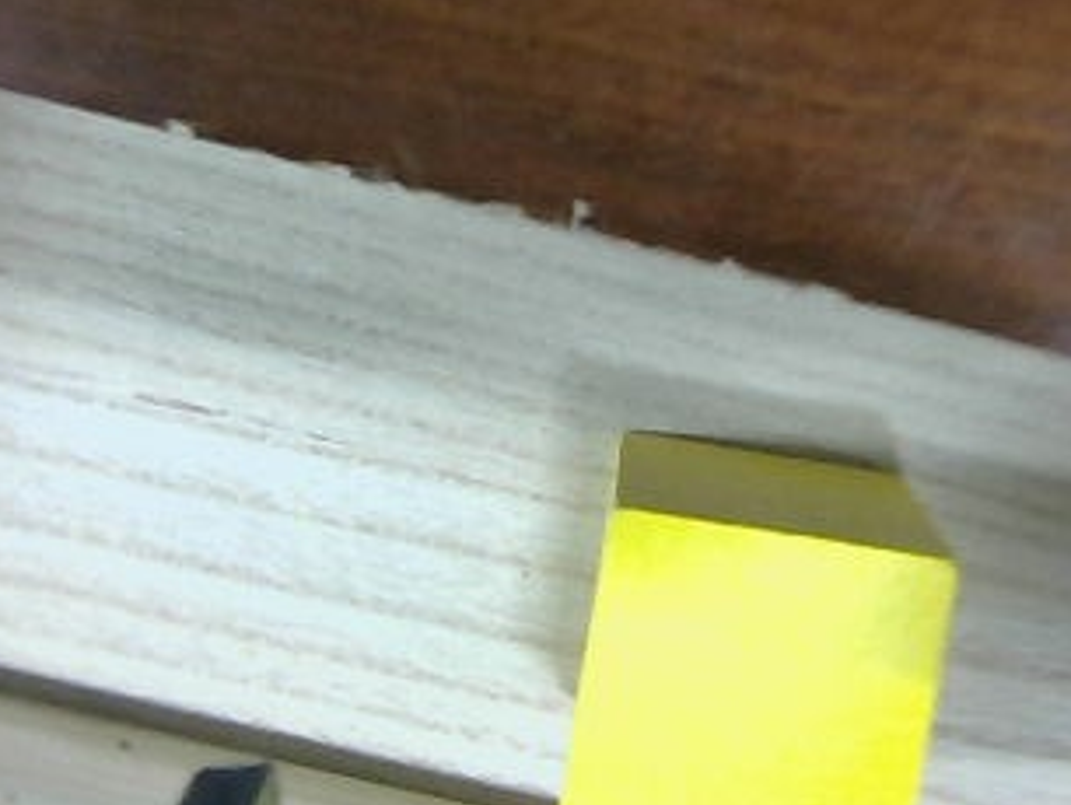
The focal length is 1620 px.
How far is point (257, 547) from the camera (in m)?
0.29
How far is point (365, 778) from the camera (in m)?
0.29
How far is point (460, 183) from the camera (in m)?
0.20
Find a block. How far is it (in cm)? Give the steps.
Location: (764, 642)
Edges: (591, 633), (936, 691)
Span in the image = sqrt((936 - 591)^2 + (691 - 633)^2) = 350 px
Real span: about 5.2 cm
Distance = focal length * real span / span in the image = 1620 * 5.2 / 350 = 24.1 cm
